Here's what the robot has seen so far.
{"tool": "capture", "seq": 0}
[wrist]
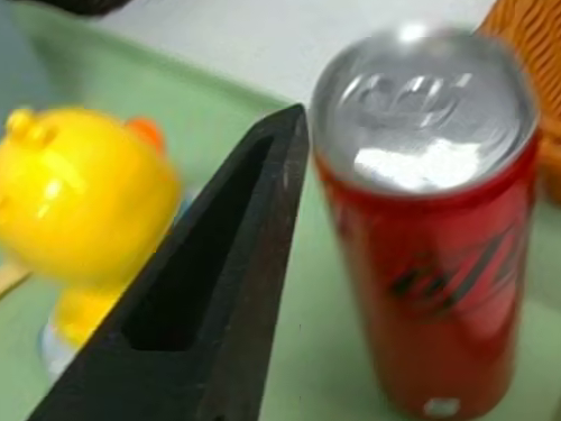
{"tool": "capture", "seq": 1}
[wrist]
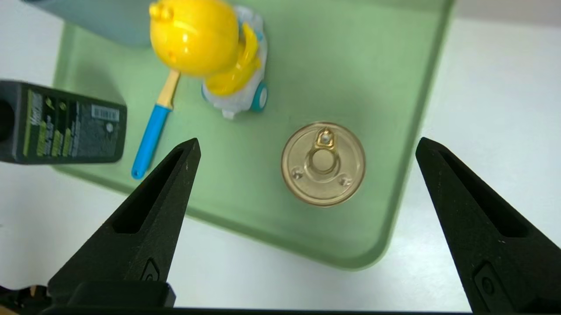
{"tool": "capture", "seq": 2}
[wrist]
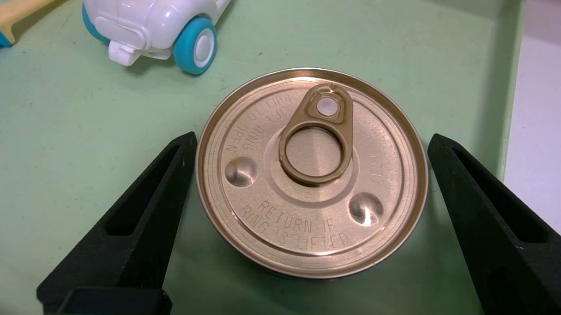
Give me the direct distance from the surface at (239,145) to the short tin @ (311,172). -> 28 millimetres
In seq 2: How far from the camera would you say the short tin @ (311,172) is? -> 104 millimetres
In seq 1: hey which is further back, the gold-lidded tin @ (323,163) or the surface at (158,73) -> The surface at (158,73)
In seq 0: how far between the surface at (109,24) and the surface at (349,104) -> 303 millimetres
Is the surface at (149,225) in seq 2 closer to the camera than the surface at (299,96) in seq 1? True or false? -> True
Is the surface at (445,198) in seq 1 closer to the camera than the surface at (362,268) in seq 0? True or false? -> True
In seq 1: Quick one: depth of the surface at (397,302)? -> 246 millimetres
